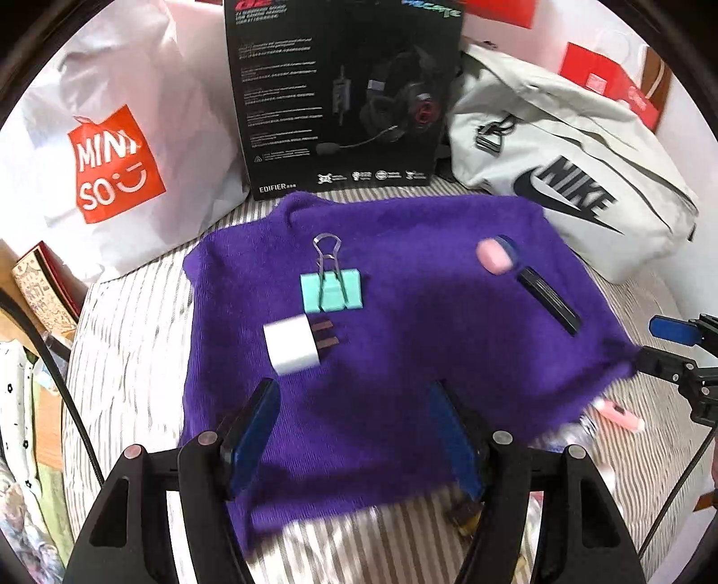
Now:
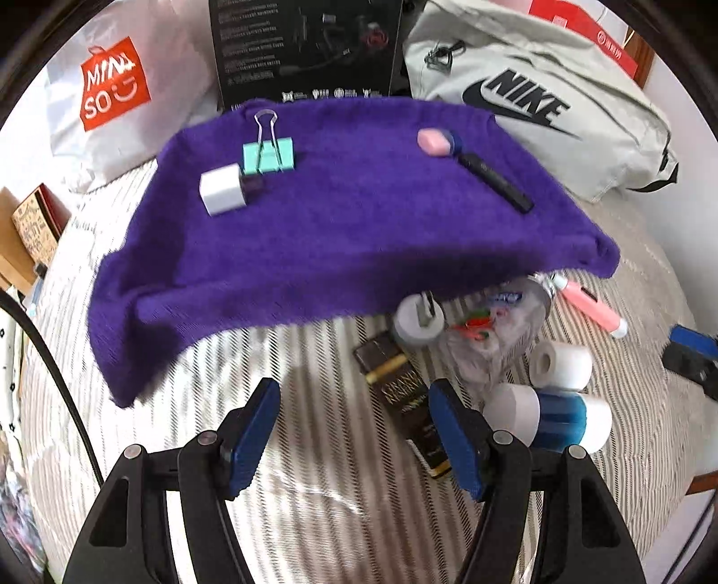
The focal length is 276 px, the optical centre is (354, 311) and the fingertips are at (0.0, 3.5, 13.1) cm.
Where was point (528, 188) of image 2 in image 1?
[577, 304]
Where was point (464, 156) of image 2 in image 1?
[523, 272]
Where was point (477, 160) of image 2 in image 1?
[534, 277]
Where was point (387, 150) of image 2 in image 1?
[450, 270]
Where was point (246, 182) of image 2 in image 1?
[321, 341]
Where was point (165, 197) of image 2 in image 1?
[217, 352]
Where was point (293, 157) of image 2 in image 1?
[360, 292]
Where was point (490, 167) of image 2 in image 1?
[546, 284]
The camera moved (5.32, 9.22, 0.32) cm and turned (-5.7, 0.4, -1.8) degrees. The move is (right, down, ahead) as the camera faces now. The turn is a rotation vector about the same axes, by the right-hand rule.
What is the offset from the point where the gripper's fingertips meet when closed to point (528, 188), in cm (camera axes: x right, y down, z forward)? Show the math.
In image 1: (577, 304)
Lens distortion: too large to triangulate
Depth ≈ 20.2 cm
Right of the camera ≈ 16.3 cm
Down from the camera ≈ -11.5 cm
From the fingertips = (right, down, depth) - fingertips = (16.3, -11.5, 20.2) - (0.0, 3.5, 13.1) = (16.3, -15.0, 7.1) cm
Would the fingertips close on that exact spot? no
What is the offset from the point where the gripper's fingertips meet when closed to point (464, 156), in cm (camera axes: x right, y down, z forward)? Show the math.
In image 1: (523, 272)
Lens distortion: too large to triangulate
Depth ≈ 21.1 cm
Right of the camera ≈ 10.2 cm
Down from the camera ≈ -14.4 cm
From the fingertips = (right, down, depth) - fingertips = (10.2, -14.4, 21.1) - (0.0, 3.5, 13.1) = (10.2, -17.9, 8.0) cm
Would the fingertips close on that exact spot? no
